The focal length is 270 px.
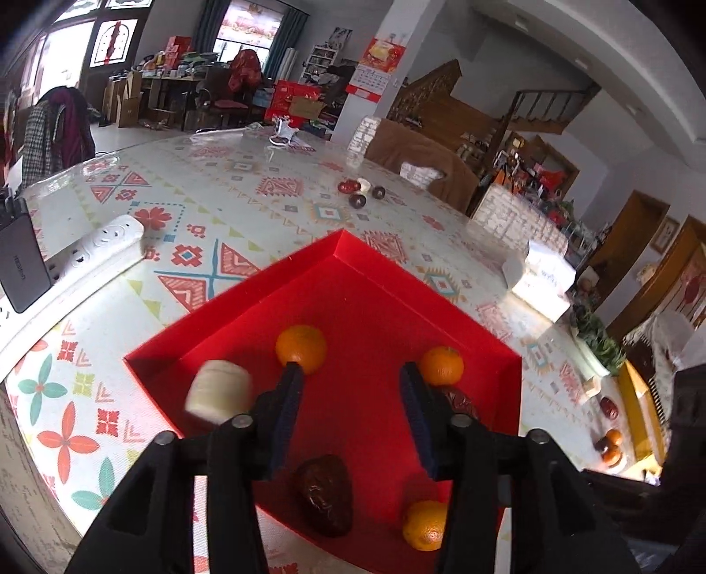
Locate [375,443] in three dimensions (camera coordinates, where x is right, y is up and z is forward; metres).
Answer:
(0.015, -0.096, 0.161)

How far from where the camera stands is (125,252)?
0.542ft

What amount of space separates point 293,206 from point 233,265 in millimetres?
152

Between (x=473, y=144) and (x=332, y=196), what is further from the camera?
(x=473, y=144)

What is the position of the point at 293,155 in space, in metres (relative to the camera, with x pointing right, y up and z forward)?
(-0.125, 0.303, 0.514)

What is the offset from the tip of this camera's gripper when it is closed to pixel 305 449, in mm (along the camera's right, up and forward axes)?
(-28, -56, 12)

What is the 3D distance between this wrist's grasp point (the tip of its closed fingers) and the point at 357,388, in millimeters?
65

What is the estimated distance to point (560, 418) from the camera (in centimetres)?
24.6

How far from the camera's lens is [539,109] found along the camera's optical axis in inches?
116.46

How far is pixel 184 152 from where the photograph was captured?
0.370 meters

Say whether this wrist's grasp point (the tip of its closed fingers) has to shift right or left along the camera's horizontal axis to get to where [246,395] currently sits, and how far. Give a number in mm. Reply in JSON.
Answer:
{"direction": "left", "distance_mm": 54}

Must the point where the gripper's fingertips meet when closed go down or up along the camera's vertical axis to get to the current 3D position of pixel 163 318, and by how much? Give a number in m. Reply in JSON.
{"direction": "up", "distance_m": 0.019}

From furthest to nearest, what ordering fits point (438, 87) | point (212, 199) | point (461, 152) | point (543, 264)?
point (438, 87)
point (461, 152)
point (543, 264)
point (212, 199)

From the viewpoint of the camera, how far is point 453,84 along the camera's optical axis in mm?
3620

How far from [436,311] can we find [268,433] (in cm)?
22.1

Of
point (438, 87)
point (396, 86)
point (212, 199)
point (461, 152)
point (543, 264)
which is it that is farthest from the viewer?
point (438, 87)

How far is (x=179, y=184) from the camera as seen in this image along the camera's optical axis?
29.4 centimetres

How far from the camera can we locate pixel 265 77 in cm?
248.1

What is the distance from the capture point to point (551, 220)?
7.366ft

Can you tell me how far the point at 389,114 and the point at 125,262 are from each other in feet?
10.673

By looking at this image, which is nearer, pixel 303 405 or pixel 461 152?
pixel 303 405

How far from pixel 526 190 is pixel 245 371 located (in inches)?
127.49

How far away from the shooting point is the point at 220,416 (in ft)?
0.352

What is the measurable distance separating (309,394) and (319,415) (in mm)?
16

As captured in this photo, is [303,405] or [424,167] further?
[424,167]

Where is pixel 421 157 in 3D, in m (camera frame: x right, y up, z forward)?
(0.237, 0.477, 0.819)

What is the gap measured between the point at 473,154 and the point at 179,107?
3849 millimetres
